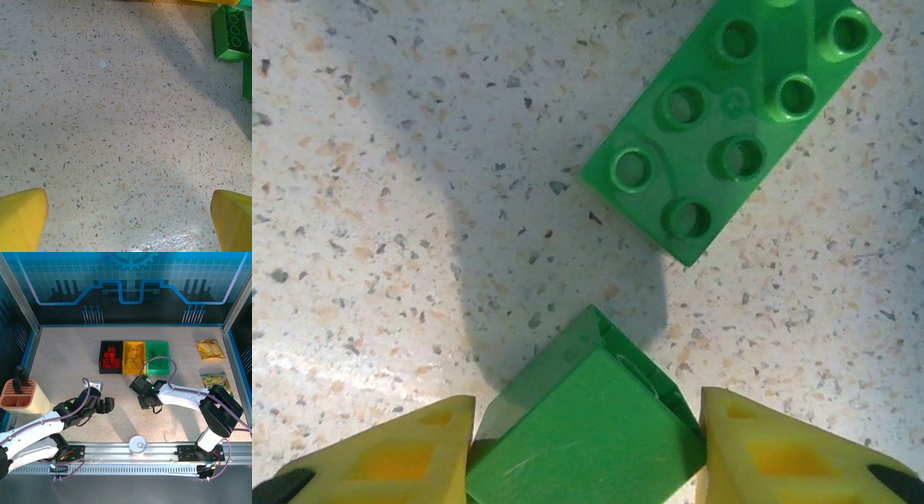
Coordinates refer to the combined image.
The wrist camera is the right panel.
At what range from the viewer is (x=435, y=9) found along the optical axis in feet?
0.332

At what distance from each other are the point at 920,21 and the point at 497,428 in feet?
0.460

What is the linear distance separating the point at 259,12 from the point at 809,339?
0.157 metres

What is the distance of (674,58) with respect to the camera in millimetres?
89

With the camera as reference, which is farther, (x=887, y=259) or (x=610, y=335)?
(x=887, y=259)

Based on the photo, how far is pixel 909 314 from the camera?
4.88 inches

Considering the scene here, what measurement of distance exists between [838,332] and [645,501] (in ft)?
0.239

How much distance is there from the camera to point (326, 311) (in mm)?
108

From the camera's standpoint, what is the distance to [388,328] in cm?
11.0

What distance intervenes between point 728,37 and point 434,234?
0.079 m

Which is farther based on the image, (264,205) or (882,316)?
(882,316)

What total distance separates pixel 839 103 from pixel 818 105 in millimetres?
28

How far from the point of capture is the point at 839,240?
0.119 metres

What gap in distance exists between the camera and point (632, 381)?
0.082 metres

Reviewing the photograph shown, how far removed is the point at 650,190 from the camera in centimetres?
9.2

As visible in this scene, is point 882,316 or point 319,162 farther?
point 882,316

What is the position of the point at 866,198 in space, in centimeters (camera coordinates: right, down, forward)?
(7.4, -1.4, 11.8)

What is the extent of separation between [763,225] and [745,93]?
39mm

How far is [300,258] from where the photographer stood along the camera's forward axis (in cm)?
10.6

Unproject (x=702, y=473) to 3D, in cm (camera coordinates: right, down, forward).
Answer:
(2.4, 4.6, 9.3)

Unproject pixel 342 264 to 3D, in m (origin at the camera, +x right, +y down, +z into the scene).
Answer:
(-0.060, 0.003, 0.107)
